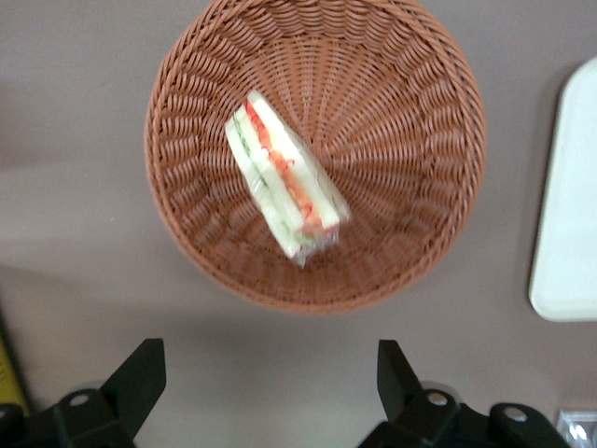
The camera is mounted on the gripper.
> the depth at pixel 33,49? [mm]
Somewhere near 342 millimeters.
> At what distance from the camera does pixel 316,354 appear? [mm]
Maybe 443 millimeters.
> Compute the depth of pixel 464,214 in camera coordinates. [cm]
About 31.7 centimeters from the camera.
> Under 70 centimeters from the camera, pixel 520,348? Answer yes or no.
yes
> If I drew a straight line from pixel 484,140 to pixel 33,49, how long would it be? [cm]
Around 41.9 centimeters.
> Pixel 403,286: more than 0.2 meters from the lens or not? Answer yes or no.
yes
